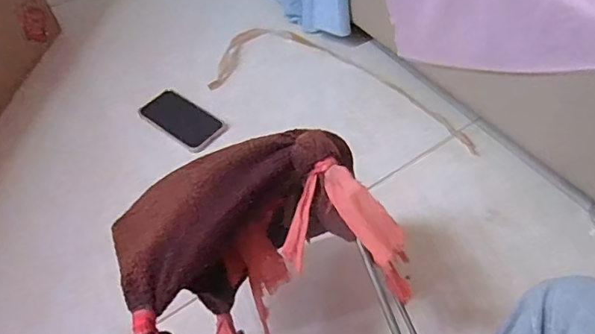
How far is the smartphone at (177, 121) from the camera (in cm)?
88.8
